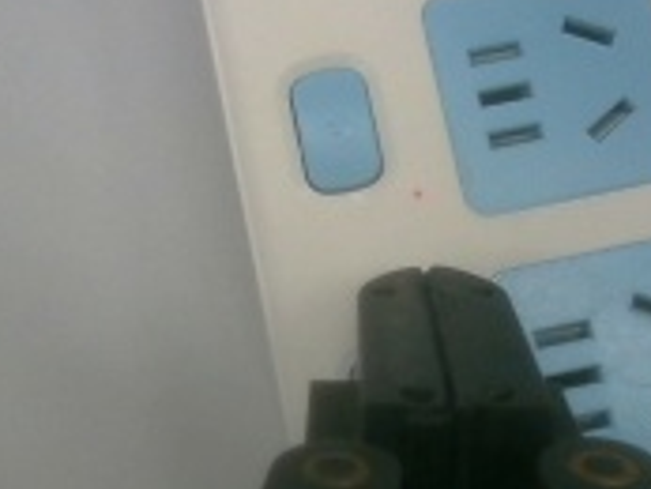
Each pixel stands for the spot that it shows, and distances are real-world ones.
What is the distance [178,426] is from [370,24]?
0.244 feet

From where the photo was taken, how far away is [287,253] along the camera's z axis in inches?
4.60

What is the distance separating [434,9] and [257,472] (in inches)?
3.19

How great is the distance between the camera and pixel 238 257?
0.146m

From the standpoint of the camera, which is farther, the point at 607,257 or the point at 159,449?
the point at 159,449

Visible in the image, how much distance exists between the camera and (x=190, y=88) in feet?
0.495

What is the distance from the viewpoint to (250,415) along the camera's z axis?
141 mm

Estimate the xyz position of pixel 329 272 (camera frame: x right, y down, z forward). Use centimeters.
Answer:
(0.1, 0.4, 11.6)

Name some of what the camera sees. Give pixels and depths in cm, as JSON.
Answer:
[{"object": "power strip", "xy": [310, 16], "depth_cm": 12.3}, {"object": "small blue switch", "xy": [336, 126], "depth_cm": 11.9}]

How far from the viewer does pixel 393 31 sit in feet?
0.399

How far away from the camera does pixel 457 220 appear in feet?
0.382

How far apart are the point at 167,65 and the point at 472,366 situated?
0.095 metres

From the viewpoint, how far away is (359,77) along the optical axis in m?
0.120

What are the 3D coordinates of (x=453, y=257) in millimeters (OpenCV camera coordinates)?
(18, 2, 116)

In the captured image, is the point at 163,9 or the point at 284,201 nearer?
the point at 284,201

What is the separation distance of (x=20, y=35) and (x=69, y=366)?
0.202 feet

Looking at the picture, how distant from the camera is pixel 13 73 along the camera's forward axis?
152mm

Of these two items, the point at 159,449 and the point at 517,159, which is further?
the point at 159,449
